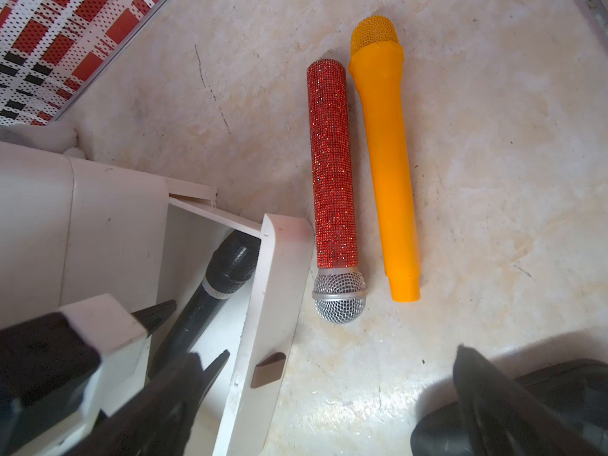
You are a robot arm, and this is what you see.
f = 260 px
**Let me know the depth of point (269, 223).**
23.5 centimetres

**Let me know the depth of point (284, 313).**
27.3 centimetres

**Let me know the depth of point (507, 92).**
21.0 centimetres

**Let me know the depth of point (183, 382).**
9.1 centimetres

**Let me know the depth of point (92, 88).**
51.1 centimetres

